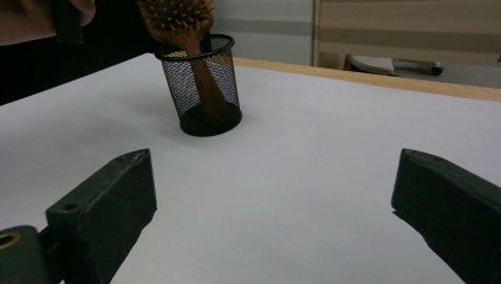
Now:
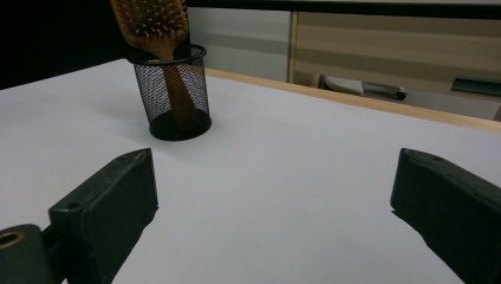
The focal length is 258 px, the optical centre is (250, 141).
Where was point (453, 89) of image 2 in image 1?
[500, 60]
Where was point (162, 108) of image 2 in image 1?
[191, 103]
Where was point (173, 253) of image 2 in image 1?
[214, 255]
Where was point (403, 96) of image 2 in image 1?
[439, 71]
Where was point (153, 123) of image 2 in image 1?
[183, 119]
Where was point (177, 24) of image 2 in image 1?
[203, 14]
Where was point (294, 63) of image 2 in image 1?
[319, 44]
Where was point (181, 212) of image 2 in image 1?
[219, 211]
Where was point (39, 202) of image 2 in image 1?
hidden
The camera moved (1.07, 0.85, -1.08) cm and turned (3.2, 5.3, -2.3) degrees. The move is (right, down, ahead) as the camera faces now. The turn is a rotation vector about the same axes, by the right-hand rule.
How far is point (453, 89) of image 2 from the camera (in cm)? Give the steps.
Same point in image 1: (500, 60)
Lens distortion: small
Corrected for the turn = (500, 60) rotated by (-3.2, -5.3, 2.3) degrees = (457, 90)
Shift in x = 457 - 453 = 4 px, too small to triangulate
Depth ≈ 118.8 cm
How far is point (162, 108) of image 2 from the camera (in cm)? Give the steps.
Same point in image 1: (191, 103)
Lens distortion: small
Corrected for the turn = (191, 103) rotated by (-3.2, -5.3, 2.3) degrees = (167, 114)
Shift in y = 114 - 108 = 6 px, too small to triangulate
Depth ≈ 29.7 cm
